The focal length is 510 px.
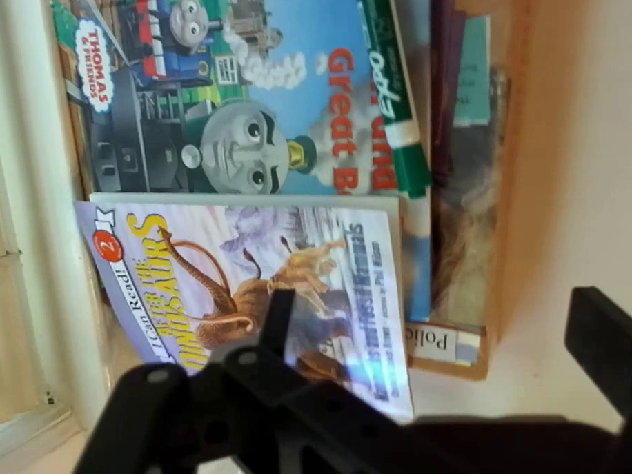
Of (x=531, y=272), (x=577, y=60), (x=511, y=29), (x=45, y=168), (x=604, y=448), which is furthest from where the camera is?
(x=45, y=168)

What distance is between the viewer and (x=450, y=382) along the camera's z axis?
0.347 meters

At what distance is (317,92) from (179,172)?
108mm

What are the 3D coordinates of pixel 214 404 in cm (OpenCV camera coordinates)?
(-2.2, 3.7, 11.2)

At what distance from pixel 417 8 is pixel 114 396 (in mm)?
219

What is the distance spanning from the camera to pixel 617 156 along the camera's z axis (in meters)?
0.270

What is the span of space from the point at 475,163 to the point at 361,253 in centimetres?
7.6

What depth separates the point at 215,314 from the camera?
34.3 cm

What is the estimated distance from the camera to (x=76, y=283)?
0.380 m

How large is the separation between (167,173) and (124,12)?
0.099 metres

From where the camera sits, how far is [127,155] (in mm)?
341

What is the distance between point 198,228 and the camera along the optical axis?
322mm

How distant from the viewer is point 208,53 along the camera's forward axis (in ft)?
0.971

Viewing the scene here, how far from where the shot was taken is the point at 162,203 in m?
0.331

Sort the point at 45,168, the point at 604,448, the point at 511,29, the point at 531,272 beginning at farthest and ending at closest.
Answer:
the point at 45,168, the point at 531,272, the point at 511,29, the point at 604,448

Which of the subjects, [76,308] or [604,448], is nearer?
[604,448]

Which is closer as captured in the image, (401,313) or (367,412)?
(367,412)

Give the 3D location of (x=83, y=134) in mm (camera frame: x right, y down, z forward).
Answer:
(-157, -70, 352)

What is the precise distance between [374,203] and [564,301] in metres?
0.134

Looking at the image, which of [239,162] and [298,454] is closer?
[298,454]

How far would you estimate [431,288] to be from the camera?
284mm

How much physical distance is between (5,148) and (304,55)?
0.762 feet

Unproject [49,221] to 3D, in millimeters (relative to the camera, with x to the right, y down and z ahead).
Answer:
(-191, -11, 374)
